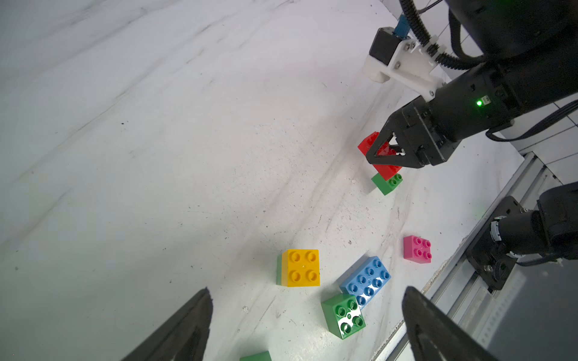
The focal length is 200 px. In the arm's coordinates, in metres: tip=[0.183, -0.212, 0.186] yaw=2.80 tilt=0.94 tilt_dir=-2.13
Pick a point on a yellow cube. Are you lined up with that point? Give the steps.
Yellow cube: at (303, 266)
Spot straight below the gripper: (259, 288)
Gap right in the image ≈ 0.032 m
Gap up in the image ≈ 0.019 m
Image right, in the arm's axes = (cos(yaw), sin(yaw)) = (cos(2.80), sin(2.80)) = (-0.942, 0.335)
Image up, in the arm's axes = (-sin(yaw), cos(yaw)) = (-0.335, -0.942)
Move = gap right × image right + gap up × image up = 0.032 × (-0.942, 0.335) + 0.019 × (-0.335, -0.942) = (-0.037, -0.007) m
Goal = tip + move = (0.183, -0.212) + (-0.037, -0.007) = (0.146, -0.219) m
Distance to move = √((-0.037)² + (-0.007)²) = 0.038 m
Lined up (within 0.02 m)? 0.038 ≥ 0.02, so no
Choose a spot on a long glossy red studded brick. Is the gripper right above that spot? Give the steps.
Long glossy red studded brick: at (389, 170)
Spot straight below the gripper: (259, 288)
Gap right in the image ≈ 0.161 m
Gap up in the image ≈ 0.139 m
Image right, in the arm's axes = (cos(yaw), sin(yaw)) = (cos(2.80), sin(2.80)) = (-0.942, 0.335)
Image up, in the arm's axes = (-sin(yaw), cos(yaw)) = (-0.335, -0.942)
Move = gap right × image right + gap up × image up = 0.161 × (-0.942, 0.335) + 0.139 × (-0.335, -0.942) = (-0.198, -0.077) m
Goal = tip + move = (0.183, -0.212) + (-0.198, -0.077) = (-0.015, -0.289) m
Distance to move = √((-0.198)² + (-0.077)²) = 0.212 m
Lined up (within 0.02 m)? 0.212 ≥ 0.02, so no
